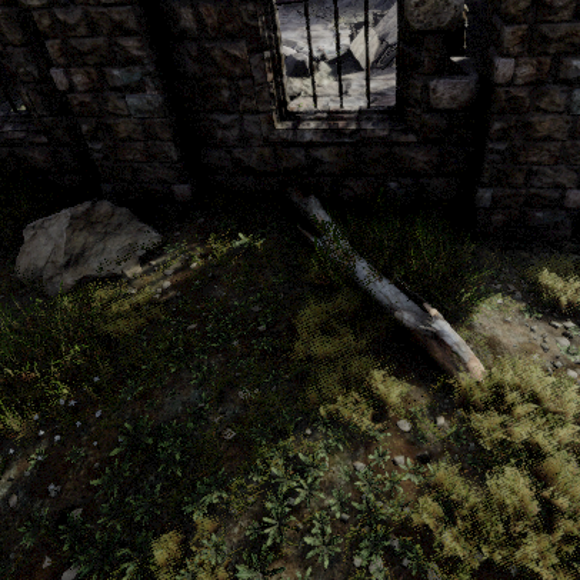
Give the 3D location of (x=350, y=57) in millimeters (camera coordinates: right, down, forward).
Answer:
(1621, -6157, 11350)

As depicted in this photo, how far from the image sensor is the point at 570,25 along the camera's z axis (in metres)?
4.20

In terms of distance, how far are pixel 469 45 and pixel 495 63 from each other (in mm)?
5145

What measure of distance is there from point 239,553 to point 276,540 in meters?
0.29

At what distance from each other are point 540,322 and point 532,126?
2.29 m

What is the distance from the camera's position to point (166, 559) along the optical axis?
360 centimetres

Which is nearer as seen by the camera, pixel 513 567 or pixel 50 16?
pixel 513 567

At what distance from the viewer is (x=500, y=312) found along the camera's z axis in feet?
16.6

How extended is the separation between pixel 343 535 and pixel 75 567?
1973mm

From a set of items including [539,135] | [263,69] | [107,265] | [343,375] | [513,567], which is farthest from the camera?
[107,265]

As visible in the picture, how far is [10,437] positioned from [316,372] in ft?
9.04

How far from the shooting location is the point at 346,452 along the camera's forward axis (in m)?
3.94

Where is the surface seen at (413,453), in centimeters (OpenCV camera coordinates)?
(103, 131, 385)

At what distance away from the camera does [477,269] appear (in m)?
5.68

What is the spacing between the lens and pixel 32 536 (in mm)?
3969

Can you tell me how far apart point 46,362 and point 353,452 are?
10.2 feet

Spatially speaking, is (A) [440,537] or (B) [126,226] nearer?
(A) [440,537]

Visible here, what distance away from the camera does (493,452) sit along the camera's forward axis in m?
3.72

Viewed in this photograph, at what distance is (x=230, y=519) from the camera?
12.2ft

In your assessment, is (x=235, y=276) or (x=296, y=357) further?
(x=235, y=276)

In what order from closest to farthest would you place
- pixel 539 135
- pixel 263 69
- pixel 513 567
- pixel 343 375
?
pixel 513 567 → pixel 343 375 → pixel 539 135 → pixel 263 69

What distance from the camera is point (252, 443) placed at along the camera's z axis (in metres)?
4.13

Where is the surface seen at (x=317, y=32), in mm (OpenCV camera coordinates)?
(899, -8187, 13583)
